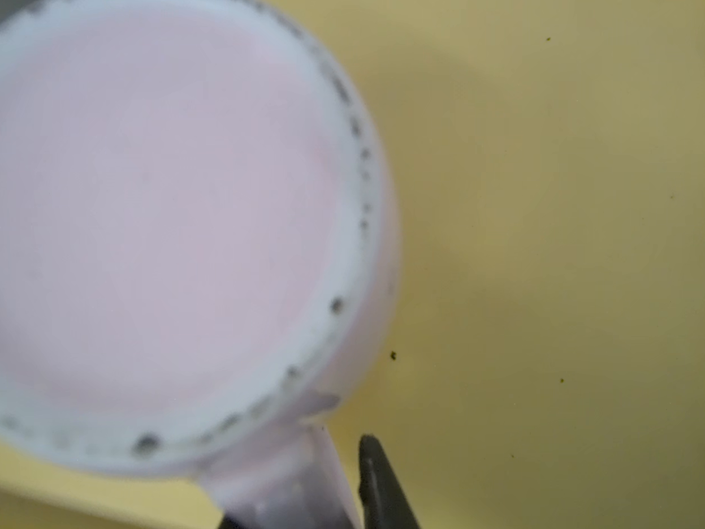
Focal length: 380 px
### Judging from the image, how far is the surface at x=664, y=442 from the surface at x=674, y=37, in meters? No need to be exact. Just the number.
0.16

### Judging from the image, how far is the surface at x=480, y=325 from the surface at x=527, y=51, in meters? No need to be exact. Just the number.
0.11

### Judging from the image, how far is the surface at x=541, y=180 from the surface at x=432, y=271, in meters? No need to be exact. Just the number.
0.06

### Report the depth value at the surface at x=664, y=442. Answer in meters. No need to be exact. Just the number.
0.15

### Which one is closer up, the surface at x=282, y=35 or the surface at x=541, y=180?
surface at x=282, y=35

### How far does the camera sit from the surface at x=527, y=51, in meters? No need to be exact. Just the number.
0.17

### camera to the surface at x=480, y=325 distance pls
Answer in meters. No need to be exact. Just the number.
0.15

